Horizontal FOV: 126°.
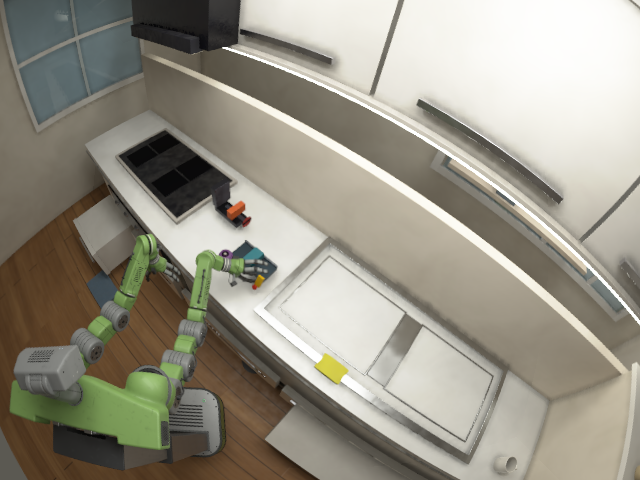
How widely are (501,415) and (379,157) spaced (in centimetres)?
197.5

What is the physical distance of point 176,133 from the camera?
1.921m

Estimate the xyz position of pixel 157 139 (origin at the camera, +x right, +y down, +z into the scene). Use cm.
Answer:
(-118.7, -73.4, 181.5)

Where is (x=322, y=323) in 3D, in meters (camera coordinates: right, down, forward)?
(0.011, 0.380, 1.290)

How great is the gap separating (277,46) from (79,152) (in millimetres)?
2525

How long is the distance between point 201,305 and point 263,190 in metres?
0.868

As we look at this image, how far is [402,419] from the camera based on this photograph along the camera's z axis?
105.3cm

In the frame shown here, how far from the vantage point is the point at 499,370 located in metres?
1.260

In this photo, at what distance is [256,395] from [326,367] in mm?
1001

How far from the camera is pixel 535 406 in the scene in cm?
114.1

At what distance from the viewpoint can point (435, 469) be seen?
0.979 meters

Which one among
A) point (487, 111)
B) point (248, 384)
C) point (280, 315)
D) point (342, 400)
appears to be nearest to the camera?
point (487, 111)

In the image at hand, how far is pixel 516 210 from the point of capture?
142.8 centimetres

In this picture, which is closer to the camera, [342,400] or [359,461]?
[342,400]

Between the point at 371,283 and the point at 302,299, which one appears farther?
the point at 371,283

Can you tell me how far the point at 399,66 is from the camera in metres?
0.848

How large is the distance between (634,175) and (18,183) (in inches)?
159.09

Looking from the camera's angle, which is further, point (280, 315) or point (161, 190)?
point (161, 190)

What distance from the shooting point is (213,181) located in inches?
65.37

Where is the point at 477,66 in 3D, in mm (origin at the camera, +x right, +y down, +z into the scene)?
(480, -529, 688)

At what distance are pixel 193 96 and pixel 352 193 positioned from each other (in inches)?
47.90

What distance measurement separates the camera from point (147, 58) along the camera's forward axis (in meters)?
1.640

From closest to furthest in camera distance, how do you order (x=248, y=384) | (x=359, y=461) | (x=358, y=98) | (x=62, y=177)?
(x=358, y=98)
(x=359, y=461)
(x=248, y=384)
(x=62, y=177)
